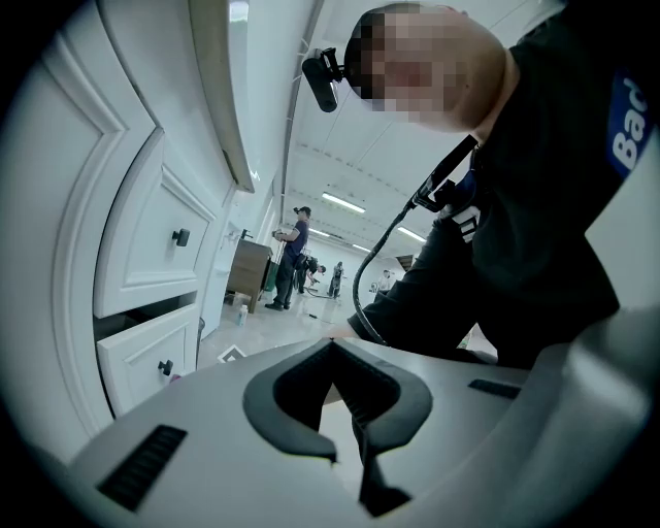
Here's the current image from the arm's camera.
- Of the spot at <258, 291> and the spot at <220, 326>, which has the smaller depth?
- the spot at <220, 326>
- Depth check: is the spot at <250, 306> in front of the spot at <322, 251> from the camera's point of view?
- yes
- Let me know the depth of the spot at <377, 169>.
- 2.90 m
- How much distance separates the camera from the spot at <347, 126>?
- 2.07 m
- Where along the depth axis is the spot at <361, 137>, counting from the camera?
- 2.25 m
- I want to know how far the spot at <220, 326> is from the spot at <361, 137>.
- 3.27 m
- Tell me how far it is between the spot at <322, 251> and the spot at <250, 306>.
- 3.50 m
